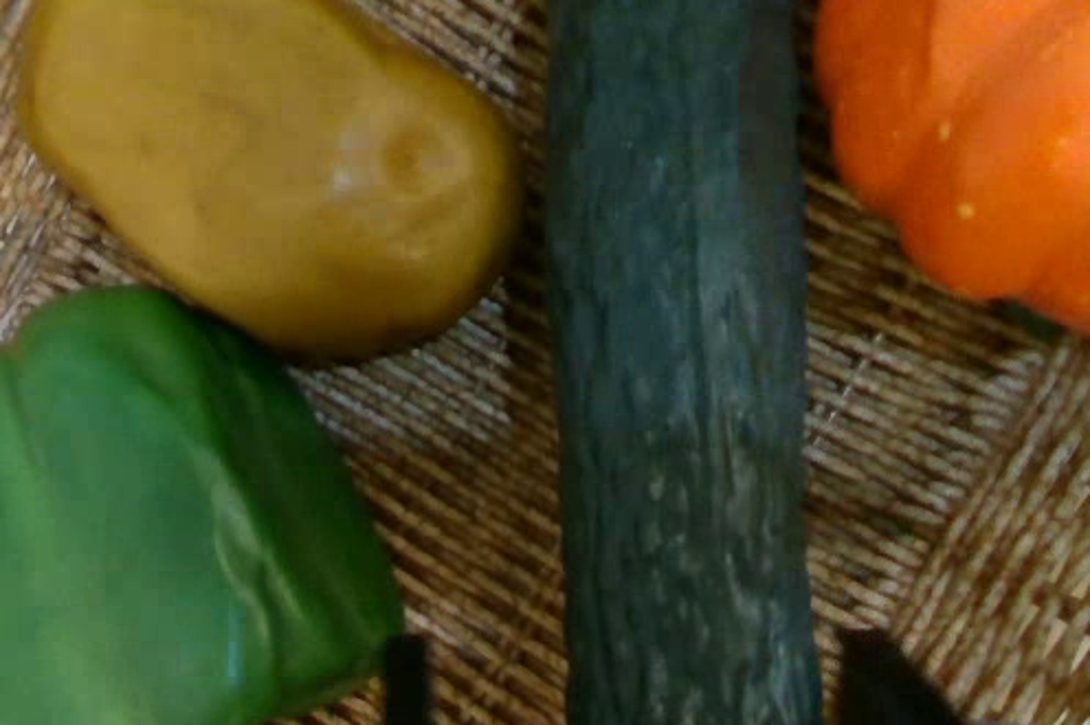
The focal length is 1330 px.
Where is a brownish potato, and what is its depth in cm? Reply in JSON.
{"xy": [269, 137], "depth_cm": 20.9}
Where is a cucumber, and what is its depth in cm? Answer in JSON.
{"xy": [682, 488], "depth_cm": 18.9}
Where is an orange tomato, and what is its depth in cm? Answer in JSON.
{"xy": [972, 104], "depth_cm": 17.5}
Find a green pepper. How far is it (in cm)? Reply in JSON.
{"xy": [121, 554], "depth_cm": 19.9}
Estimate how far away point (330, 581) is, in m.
0.210
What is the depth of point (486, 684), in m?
0.250
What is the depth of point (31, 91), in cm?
22.0
